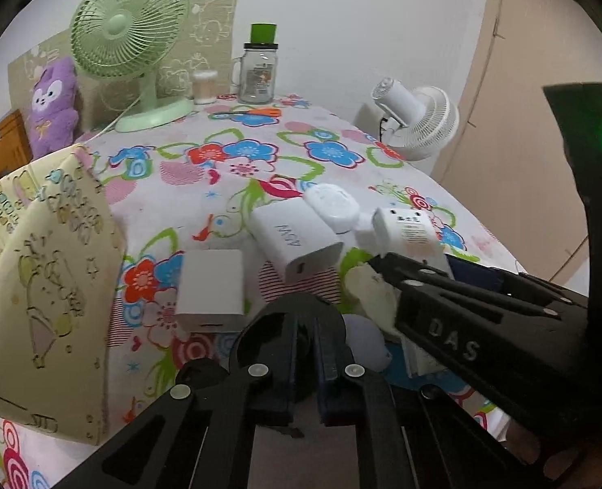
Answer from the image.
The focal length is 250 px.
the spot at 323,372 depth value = 7.4 cm
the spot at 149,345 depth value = 12.4 cm
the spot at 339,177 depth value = 27.9 cm
